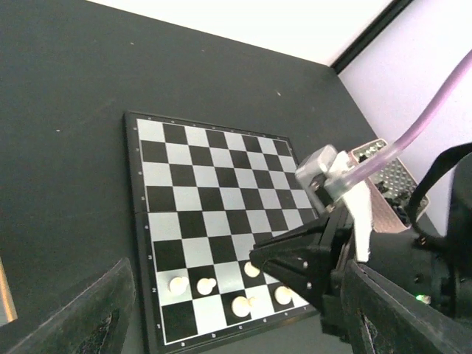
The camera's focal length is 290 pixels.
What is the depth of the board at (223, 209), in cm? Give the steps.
Real size ≈ 27.5 cm
Edges: (215, 126), (236, 338)
Size in the image = √((236 - 215)² + (338 - 126)²) = 213 px
Distance = focal length × real size / size in the image = 290 × 27.5 / 213 = 37.4 cm
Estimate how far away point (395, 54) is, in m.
0.758
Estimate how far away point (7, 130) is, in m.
0.290
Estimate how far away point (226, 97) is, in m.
0.504
